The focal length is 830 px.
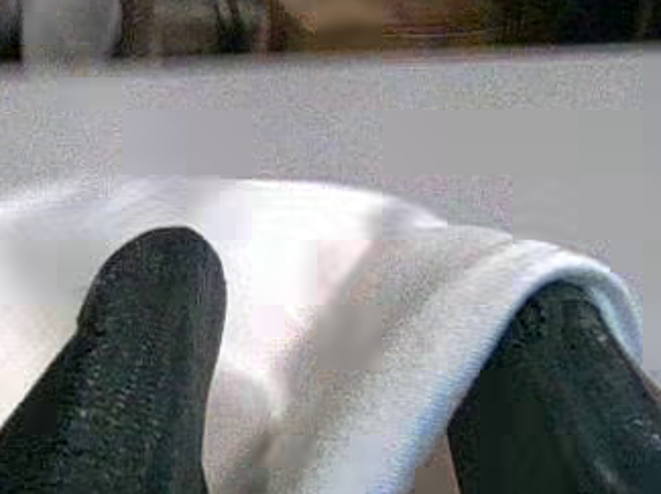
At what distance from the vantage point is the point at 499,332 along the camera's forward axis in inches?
2.99

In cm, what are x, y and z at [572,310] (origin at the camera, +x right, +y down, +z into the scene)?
(2.1, 0.5, 7.5)

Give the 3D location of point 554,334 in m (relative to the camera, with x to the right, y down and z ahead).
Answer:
(0.019, 0.007, 0.073)

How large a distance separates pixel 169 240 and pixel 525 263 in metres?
0.035

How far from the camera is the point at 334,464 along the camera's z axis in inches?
2.97

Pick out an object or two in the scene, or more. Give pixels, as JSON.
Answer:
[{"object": "white cloth", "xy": [354, 310]}]

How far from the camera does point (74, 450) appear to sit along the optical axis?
0.060 metres

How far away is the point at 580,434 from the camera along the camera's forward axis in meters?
0.067

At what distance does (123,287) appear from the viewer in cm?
7.7

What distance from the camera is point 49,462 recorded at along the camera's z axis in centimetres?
5.9

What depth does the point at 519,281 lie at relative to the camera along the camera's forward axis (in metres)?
0.078

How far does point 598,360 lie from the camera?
0.071 meters

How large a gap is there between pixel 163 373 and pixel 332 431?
0.062ft
